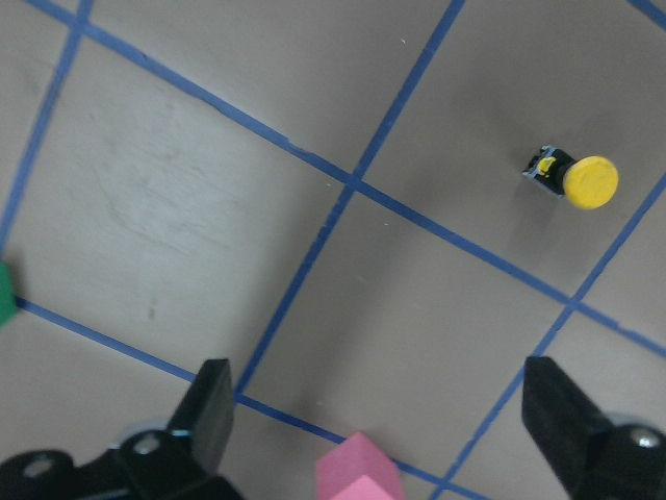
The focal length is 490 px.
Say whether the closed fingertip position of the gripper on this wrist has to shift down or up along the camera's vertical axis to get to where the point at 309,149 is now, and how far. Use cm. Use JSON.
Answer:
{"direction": "up", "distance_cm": 12.1}

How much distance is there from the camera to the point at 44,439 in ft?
1.552

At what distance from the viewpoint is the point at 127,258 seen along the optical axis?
42.4cm

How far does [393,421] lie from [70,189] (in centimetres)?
36.6

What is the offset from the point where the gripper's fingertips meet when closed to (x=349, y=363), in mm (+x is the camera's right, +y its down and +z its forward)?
(-4, 71, 308)

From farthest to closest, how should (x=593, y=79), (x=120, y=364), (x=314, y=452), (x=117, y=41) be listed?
(x=314, y=452), (x=120, y=364), (x=593, y=79), (x=117, y=41)

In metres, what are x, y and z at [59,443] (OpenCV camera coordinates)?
(-0.276, 0.191, 0.475)

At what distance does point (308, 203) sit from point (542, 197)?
0.206m

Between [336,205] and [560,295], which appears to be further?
[560,295]

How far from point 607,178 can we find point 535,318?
0.164 meters

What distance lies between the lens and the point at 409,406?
0.485 metres

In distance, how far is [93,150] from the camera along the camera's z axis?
395 millimetres

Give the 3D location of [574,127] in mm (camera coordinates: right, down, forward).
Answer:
(198, -103, 413)

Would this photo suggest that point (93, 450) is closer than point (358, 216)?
No

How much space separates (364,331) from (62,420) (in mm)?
304

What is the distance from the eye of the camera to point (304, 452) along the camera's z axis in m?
0.494

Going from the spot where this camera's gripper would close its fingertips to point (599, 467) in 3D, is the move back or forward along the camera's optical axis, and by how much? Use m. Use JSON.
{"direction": "back", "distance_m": 0.071}

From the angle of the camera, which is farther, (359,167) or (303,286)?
(303,286)

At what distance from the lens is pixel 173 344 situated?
45.1 centimetres

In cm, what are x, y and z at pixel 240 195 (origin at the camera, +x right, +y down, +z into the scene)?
(-8.5, -4.5, 41.3)

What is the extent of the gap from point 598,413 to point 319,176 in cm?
32.7

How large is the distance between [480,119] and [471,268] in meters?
0.132

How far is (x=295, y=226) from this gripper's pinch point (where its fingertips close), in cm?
27.6

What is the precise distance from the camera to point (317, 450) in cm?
49.4

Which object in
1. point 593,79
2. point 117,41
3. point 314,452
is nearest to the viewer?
point 117,41

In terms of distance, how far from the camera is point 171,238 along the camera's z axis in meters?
0.421

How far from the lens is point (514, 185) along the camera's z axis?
0.425 meters
